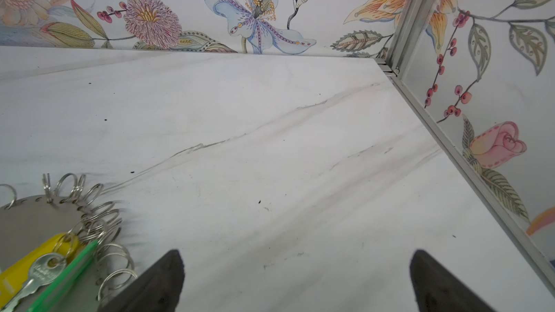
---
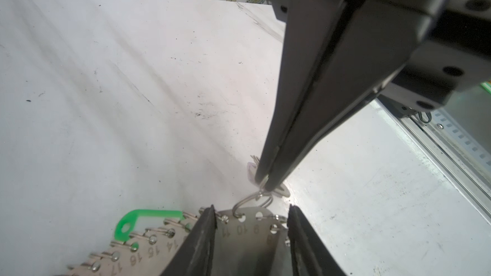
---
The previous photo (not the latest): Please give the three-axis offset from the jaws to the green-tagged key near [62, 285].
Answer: 144 millimeters left, 58 millimeters down, 29 millimeters forward
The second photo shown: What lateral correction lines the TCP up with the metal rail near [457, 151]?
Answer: 308 millimeters right
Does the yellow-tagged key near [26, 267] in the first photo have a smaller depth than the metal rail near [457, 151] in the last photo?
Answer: yes
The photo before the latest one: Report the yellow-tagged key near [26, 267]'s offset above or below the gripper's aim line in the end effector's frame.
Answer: 58 millimeters down
